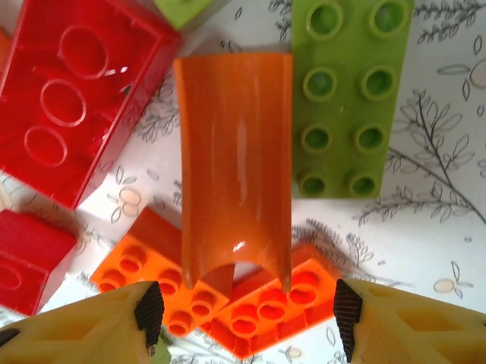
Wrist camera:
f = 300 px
In a copy of this image mirrored left-to-right, is the small green lego @ <348, 43> to the left or right of the curved orange plastic lego @ <235, 96>?
=> left
Suppose the curved orange plastic lego @ <235, 96> gets towed away from the small green lego @ <348, 43>. Which side of the curved orange plastic lego @ <235, 96> is at the front, left or right?
=> left
